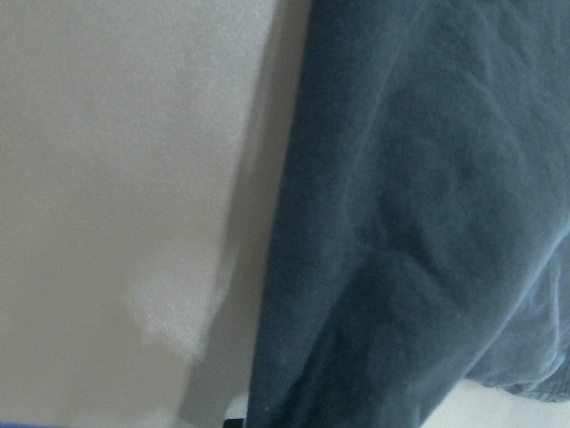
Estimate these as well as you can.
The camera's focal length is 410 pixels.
1. Tell which is farther away: point <325, 308> or point <108, 176>.
My answer is point <325, 308>.
2. distance from camera to point <45, 410>?
I'd estimate 121 millimetres.
3. At what distance from the camera does point <233, 146> appear?
Around 131 millimetres.
